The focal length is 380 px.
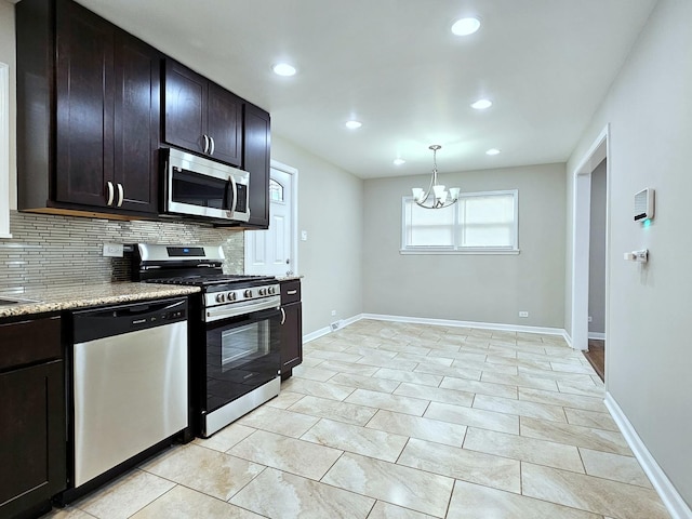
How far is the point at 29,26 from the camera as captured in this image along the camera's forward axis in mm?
2072

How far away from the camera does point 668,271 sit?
6.25ft

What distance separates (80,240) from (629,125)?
367 cm

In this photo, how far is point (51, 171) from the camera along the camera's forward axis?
6.64ft

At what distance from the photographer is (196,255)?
3.24 meters

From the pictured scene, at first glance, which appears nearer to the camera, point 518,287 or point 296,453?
point 296,453

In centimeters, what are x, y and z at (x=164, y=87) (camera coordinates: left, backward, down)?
(123, -261, -117)

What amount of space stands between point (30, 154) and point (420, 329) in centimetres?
511

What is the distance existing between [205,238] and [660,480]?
137 inches

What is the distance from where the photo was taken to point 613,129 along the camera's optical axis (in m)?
2.96

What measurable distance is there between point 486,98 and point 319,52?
1587mm

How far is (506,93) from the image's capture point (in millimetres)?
3232

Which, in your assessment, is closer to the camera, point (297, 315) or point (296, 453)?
point (296, 453)

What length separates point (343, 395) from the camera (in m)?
3.21

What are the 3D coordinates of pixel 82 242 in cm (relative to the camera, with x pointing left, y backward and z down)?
(169, -247, -11)

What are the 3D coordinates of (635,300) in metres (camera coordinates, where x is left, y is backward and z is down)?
(-1.82, -2.42, 0.25)

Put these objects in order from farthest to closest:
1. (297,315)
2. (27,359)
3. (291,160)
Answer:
(291,160) → (297,315) → (27,359)

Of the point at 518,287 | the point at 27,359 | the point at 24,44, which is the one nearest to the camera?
the point at 27,359

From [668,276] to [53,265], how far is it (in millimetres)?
3371

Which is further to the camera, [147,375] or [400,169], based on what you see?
[400,169]

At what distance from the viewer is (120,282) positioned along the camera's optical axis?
267cm

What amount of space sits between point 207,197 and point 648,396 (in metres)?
3.14

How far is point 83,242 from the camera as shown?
97.6 inches
